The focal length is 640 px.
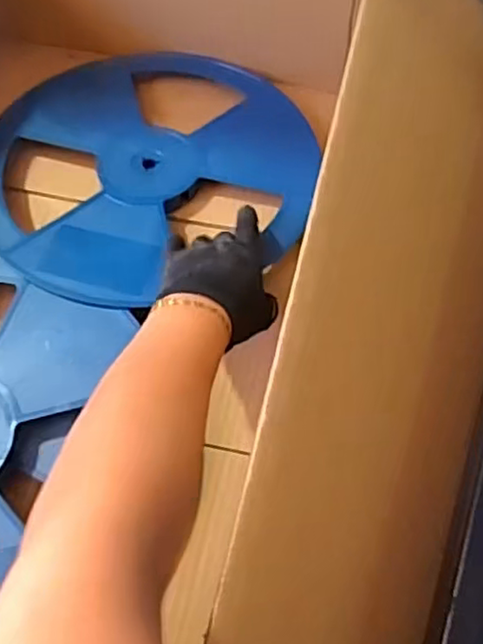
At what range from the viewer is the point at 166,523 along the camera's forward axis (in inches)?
11.34

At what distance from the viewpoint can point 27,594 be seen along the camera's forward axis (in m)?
0.240

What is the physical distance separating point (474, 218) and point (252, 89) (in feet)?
0.976

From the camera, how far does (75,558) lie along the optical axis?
0.814ft

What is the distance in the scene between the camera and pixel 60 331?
53.4cm

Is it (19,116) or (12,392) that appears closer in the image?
(12,392)

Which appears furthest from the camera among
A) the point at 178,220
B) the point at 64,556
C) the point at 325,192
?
the point at 178,220

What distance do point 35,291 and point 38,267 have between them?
0.92 inches

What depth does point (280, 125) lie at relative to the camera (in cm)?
63.4

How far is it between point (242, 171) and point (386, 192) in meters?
0.216

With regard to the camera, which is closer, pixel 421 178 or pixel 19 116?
pixel 421 178

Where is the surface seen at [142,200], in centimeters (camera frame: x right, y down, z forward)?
(-9.1, -11.2, 60.4)

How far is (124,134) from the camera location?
0.650 metres

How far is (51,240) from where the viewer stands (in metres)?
0.577

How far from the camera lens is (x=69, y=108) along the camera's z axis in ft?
2.201

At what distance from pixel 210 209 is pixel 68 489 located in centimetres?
38.6

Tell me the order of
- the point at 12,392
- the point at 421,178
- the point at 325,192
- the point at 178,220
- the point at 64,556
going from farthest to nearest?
the point at 178,220 > the point at 12,392 > the point at 421,178 > the point at 325,192 > the point at 64,556

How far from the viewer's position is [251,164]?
0.619 meters

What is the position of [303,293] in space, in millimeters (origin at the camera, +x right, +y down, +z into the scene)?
(35, -16, 359)

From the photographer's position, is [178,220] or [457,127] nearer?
[457,127]

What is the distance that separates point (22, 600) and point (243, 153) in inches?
18.78

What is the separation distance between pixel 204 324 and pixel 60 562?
192 millimetres

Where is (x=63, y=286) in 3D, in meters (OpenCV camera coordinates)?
(-0.150, -0.030, 0.554)
